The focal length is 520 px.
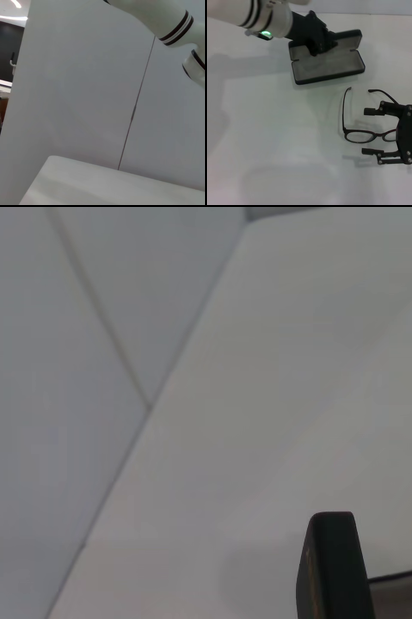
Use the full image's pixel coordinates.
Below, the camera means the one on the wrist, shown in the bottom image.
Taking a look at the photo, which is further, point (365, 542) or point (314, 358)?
point (314, 358)

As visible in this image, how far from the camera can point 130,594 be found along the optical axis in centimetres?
39.3

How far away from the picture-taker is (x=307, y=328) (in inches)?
21.43

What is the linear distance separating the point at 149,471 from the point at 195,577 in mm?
120

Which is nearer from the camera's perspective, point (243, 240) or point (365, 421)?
point (365, 421)

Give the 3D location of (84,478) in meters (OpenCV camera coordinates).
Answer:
(-0.099, 0.053, 0.430)

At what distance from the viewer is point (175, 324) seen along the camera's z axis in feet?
1.848

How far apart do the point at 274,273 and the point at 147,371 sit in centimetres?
23.3

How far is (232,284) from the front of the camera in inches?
25.94

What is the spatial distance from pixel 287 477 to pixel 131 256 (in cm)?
24.7

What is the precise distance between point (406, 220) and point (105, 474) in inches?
18.70

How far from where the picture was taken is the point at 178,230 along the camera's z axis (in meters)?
0.567

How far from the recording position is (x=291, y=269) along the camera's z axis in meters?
0.641

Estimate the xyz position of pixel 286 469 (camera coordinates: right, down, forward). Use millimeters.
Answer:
(65, 46, 425)

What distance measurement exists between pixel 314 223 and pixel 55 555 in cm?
54.2

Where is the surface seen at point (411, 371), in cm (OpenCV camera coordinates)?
(17.8, -3.7, 45.4)

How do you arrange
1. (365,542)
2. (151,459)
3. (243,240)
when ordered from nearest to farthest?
(365,542)
(151,459)
(243,240)

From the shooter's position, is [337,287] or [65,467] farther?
[337,287]

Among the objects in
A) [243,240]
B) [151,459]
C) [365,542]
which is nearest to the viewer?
[365,542]

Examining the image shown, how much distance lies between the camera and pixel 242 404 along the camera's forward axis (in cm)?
49.7

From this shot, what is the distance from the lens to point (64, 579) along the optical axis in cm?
41.6

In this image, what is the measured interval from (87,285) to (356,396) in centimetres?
24.5

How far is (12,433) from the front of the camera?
360 mm
